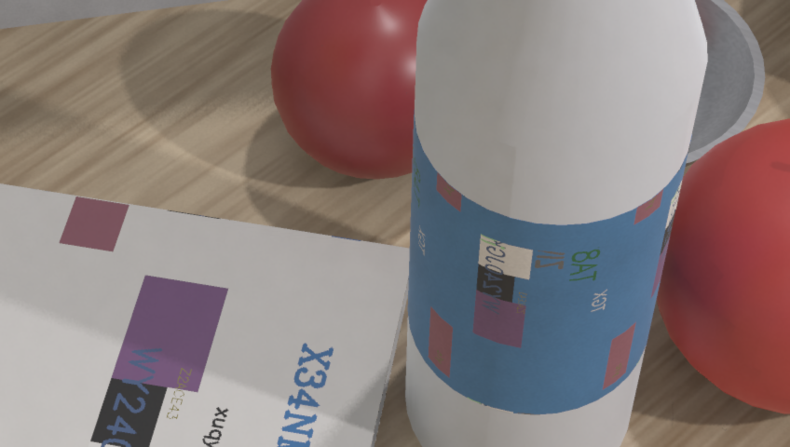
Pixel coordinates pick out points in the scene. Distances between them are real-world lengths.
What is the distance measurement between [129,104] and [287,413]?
124 millimetres

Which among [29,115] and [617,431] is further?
[29,115]

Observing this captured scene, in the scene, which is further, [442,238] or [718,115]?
[718,115]

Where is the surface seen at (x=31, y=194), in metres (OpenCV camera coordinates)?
(-0.102, -0.008, 0.522)

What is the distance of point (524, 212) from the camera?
1.257ft

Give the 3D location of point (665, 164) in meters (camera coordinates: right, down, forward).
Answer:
(0.056, -0.012, 0.383)

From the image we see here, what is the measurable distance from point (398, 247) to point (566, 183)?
0.473 feet

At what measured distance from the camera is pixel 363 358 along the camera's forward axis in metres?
0.49

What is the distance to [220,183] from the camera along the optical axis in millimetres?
537

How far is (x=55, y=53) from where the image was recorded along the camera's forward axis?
22.29 inches

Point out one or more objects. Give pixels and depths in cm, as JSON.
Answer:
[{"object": "ball", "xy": [349, 83], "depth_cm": 49.5}]

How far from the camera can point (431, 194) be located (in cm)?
40.1

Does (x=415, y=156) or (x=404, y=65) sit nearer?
(x=415, y=156)

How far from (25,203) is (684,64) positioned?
0.22 meters

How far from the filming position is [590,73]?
0.36m

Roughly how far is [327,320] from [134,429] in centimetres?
5.9

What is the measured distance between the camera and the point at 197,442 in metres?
0.47

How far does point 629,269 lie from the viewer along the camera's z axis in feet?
1.33
